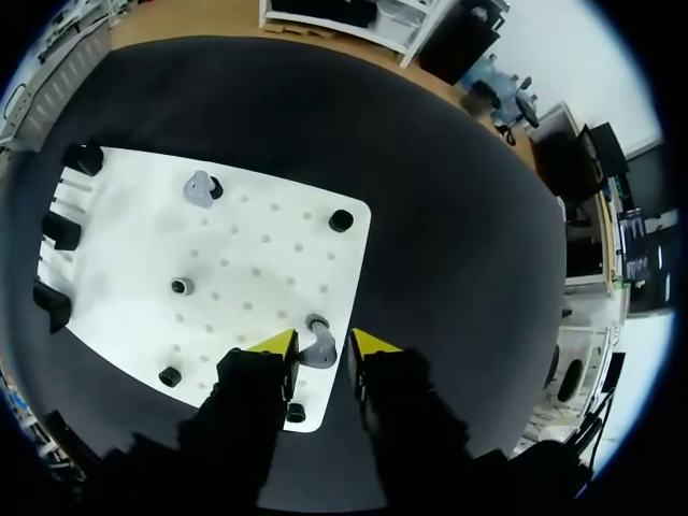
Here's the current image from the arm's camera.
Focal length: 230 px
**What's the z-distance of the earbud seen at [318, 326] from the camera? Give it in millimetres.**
111

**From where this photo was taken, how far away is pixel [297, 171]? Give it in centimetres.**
14.6

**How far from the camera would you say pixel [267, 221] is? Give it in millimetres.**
129

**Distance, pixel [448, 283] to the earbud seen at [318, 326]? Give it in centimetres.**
11.0

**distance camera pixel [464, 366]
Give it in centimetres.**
15.4

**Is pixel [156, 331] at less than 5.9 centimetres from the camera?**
No

